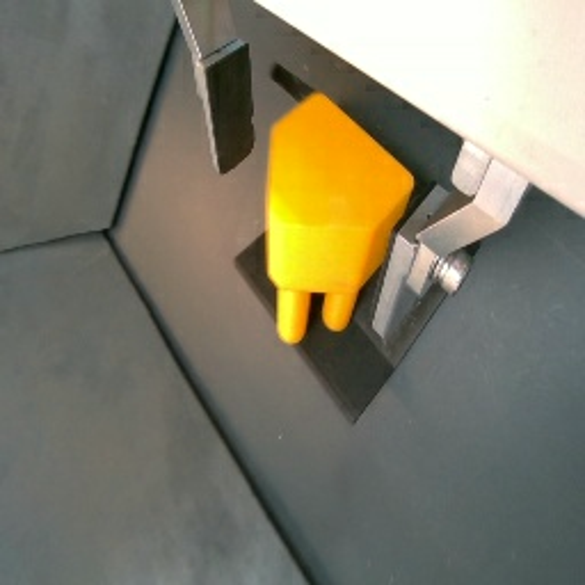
I want to know how far the spot at pixel <492, 407> is from the camera. (in meters) A rough figure will do. Answer in a sentence.
Answer:
The camera is separated from the spot at pixel <492, 407> by 0.21 metres.
The spot at pixel <129, 286> is further than the spot at pixel <396, 273> by how much in meters? A rough figure will do. Answer in a sentence.
Answer:
The spot at pixel <129, 286> is farther from the camera than the spot at pixel <396, 273> by 0.27 metres.
I'm trying to figure out if the spot at pixel <122, 561> or the spot at pixel <337, 245> is closer to the camera. Which? Answer in a sentence.
Answer:
Between the spot at pixel <122, 561> and the spot at pixel <337, 245>, the one more in the foreground is the spot at pixel <337, 245>.
